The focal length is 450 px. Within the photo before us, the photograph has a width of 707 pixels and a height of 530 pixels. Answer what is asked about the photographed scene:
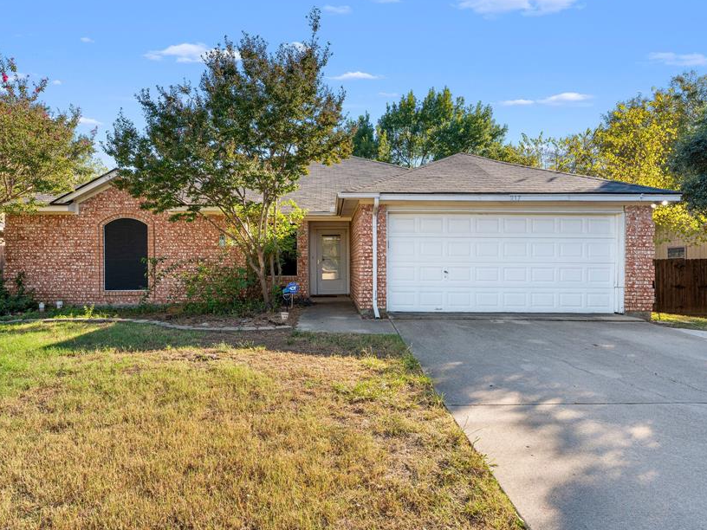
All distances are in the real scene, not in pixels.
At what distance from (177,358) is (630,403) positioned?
18.7 feet

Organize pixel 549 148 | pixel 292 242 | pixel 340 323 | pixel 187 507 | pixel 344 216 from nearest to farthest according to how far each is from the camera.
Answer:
pixel 187 507
pixel 340 323
pixel 292 242
pixel 344 216
pixel 549 148

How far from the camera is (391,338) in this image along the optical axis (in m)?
7.70

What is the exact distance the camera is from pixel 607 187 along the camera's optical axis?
1043 cm

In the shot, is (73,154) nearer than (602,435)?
No

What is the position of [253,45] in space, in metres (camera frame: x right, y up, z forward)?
(-2.05, 4.47, 9.03)

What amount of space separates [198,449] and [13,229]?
12479 mm

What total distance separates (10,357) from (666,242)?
20.5 meters

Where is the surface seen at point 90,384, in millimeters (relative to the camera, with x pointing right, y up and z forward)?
(-3128, -1414, 5107)

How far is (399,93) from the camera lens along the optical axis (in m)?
32.3

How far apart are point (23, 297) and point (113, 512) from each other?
1196cm

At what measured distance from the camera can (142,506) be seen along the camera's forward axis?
2.66 meters

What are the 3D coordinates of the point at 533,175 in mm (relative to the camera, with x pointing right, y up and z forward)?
(4431, 2221, 11321)

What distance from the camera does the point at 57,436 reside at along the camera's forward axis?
12.0ft

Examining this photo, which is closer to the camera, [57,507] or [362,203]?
[57,507]

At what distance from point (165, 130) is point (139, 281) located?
5.26 m

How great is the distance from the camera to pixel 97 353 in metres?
6.60

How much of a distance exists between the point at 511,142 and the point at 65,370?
1179 inches

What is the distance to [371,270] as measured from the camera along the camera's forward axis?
1014 centimetres

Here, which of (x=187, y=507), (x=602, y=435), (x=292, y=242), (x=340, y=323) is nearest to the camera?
(x=187, y=507)

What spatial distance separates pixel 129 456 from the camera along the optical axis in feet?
10.8

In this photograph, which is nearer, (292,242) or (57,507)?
(57,507)

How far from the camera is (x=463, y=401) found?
15.6 ft
